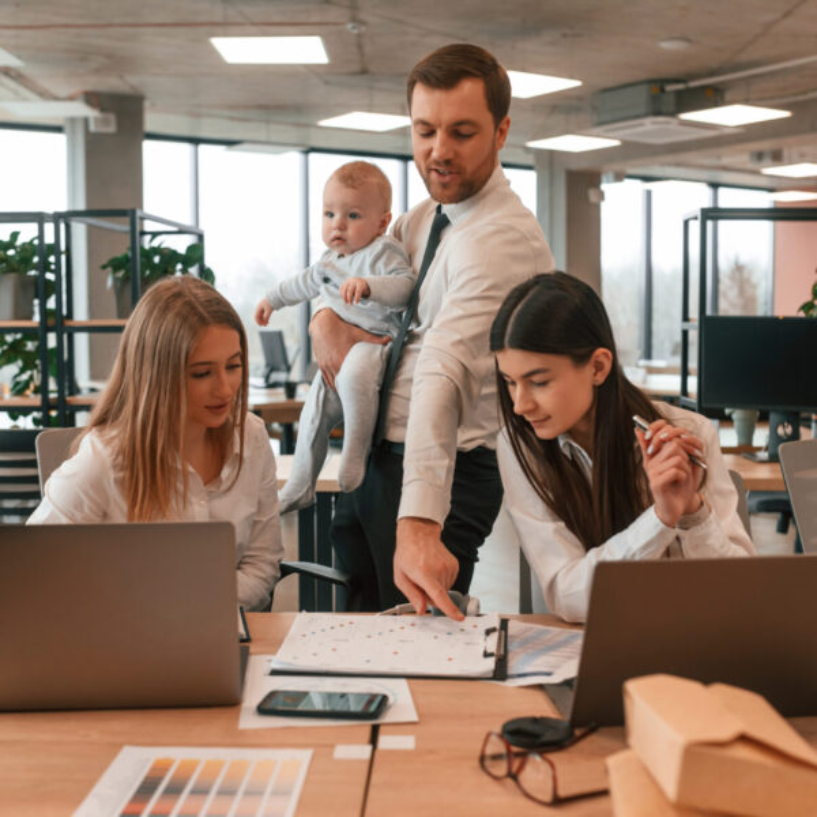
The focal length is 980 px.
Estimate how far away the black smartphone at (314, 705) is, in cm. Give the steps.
Edges: (259, 703), (386, 707)
Real size parallel to the image plane: about 15.8 cm
Apparent size = sqrt((386 - 259)^2 + (707 - 703)^2) = 127 px
Distance from the camera = focal length * real size / apparent size = 980 * 15.8 / 127 = 121.9 cm
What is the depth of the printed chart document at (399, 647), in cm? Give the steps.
Edges: (281, 644), (497, 648)
Real size parallel to the image plane: about 31.4 cm
Apparent size = sqrt((497 - 281)^2 + (648 - 644)^2) = 216 px
Distance from the camera = focal length * real size / apparent size = 980 * 31.4 / 216 = 142.5 cm
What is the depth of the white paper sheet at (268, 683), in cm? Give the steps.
Edges: (242, 692), (408, 685)
Real size parallel to the image plane: about 21.8 cm
Apparent size = sqrt((408 - 242)^2 + (692 - 685)^2) = 166 px
Distance from the camera = focal length * real size / apparent size = 980 * 21.8 / 166 = 128.7 cm
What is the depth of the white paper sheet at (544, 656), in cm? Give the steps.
Edges: (507, 651), (581, 651)
Real size parallel to the image plane: about 10.8 cm
Apparent size = 581 - 507 = 74 px
Distance from the camera = focal length * real size / apparent size = 980 * 10.8 / 74 = 143.0 cm
